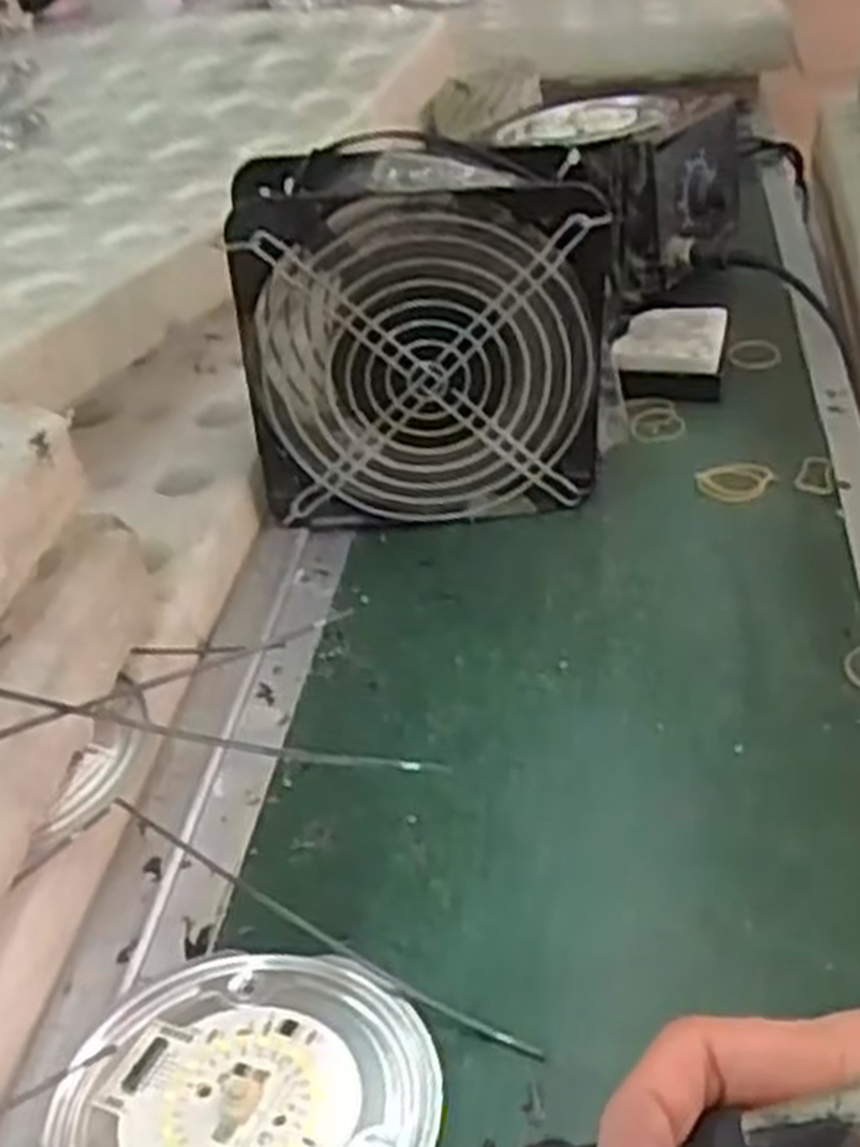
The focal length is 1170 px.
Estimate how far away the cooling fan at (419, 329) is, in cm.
51.0
